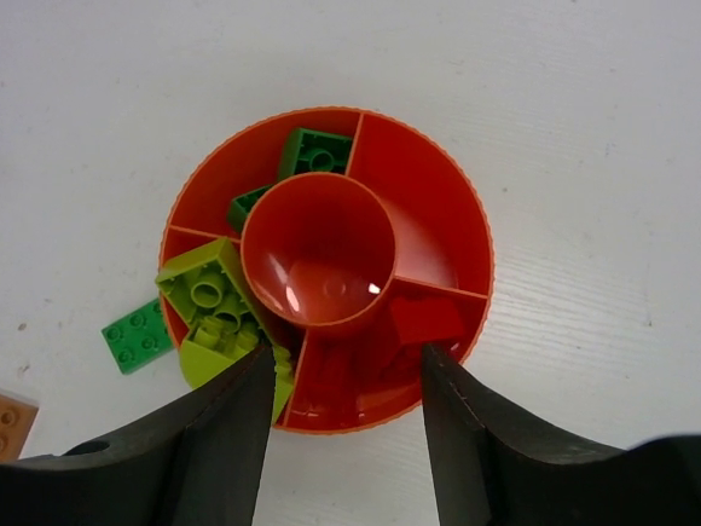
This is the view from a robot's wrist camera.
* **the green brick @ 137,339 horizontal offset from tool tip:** 13.4 centimeters to the left
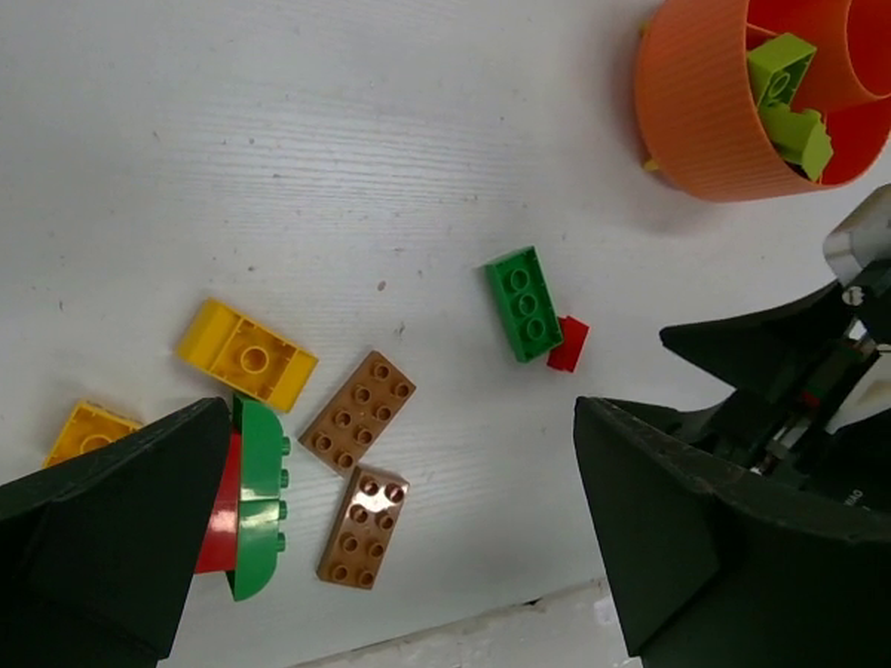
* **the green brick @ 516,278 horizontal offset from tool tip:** 6.4 centimeters to the right
